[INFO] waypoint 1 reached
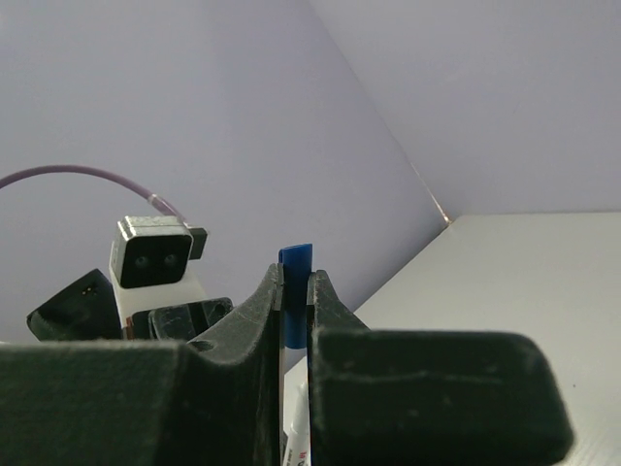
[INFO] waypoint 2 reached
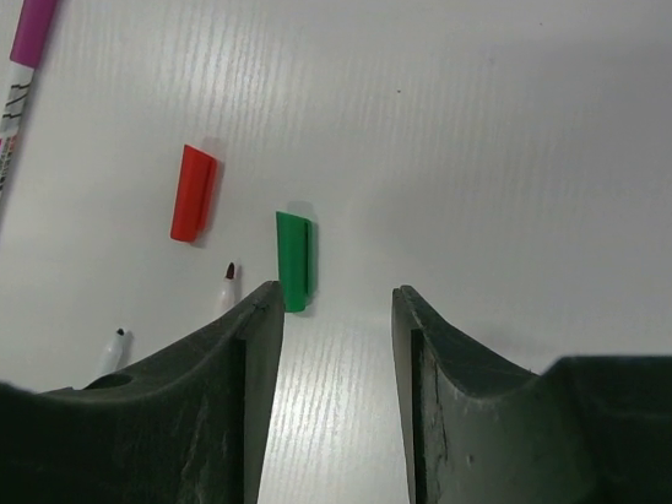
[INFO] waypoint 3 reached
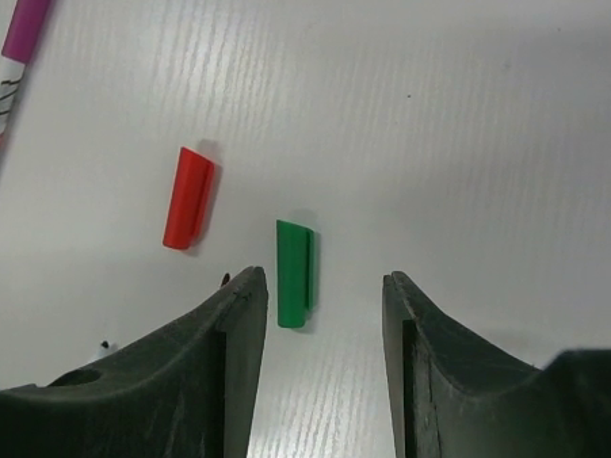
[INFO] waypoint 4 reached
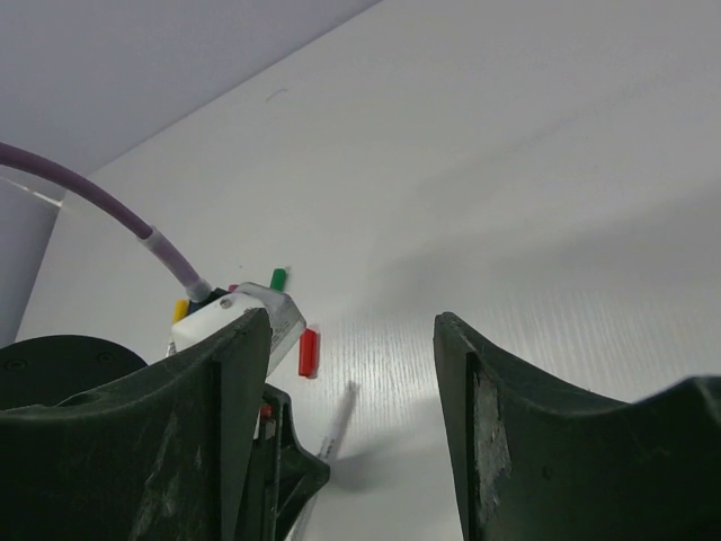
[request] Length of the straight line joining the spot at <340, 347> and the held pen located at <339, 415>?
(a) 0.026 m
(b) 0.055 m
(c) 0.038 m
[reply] b
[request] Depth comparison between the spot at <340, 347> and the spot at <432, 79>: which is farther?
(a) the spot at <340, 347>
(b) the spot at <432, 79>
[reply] b
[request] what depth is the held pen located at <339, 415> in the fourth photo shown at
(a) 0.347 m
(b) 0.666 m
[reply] a
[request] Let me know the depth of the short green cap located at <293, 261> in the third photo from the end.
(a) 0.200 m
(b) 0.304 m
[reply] a
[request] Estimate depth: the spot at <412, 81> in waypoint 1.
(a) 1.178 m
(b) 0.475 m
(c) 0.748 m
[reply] c
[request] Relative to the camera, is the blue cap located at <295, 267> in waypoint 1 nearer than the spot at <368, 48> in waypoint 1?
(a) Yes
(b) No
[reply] a
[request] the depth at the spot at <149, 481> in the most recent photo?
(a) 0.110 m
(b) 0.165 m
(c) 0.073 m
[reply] c
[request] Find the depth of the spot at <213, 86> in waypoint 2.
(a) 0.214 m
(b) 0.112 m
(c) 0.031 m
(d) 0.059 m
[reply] a
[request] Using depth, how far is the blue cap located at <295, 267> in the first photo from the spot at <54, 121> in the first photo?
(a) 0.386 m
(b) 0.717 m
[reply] b
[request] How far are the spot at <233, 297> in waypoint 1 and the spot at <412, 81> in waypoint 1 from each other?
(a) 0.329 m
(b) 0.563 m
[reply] b
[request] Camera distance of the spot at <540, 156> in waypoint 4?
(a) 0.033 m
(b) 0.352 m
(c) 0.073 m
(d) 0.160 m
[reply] b
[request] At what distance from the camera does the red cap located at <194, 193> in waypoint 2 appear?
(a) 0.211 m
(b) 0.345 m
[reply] a
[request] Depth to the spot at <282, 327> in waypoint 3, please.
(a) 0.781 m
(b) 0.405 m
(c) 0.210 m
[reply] c
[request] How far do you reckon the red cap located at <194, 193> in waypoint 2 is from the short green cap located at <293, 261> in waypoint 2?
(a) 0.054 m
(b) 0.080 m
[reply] a
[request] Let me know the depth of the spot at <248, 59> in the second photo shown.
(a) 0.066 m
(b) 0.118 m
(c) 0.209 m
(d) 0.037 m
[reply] c
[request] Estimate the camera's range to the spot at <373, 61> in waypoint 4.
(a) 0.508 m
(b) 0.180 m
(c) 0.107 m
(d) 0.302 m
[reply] a
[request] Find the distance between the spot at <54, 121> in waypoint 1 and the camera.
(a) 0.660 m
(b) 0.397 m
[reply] a
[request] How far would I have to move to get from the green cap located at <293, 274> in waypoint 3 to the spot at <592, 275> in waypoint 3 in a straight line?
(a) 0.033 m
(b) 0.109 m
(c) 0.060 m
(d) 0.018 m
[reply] b
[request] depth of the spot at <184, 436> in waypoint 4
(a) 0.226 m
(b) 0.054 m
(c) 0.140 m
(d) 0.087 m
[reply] d
